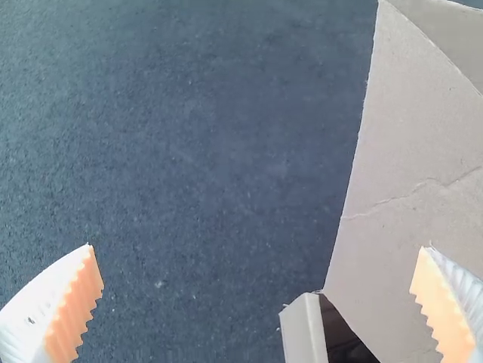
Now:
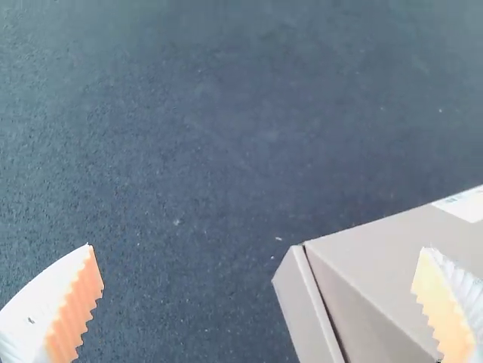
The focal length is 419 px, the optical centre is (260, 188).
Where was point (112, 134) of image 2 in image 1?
[81, 167]
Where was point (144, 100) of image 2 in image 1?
[121, 123]
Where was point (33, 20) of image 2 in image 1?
out of view
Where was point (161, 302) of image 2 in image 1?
out of view
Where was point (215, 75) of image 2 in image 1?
[209, 88]
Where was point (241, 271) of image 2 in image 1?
[240, 347]
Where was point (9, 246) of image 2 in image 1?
out of view
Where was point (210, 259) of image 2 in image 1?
[202, 333]
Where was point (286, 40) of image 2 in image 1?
[298, 42]
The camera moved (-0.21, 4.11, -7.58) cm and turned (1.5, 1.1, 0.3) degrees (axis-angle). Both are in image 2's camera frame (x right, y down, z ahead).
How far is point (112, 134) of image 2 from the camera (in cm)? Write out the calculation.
Same point in image 1: (81, 167)
Lens distortion: too large to triangulate
Depth ~ 35.1 cm
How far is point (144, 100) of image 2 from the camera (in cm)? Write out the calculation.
Same point in image 1: (121, 123)
Lens distortion: too large to triangulate
Depth ~ 37.1 cm
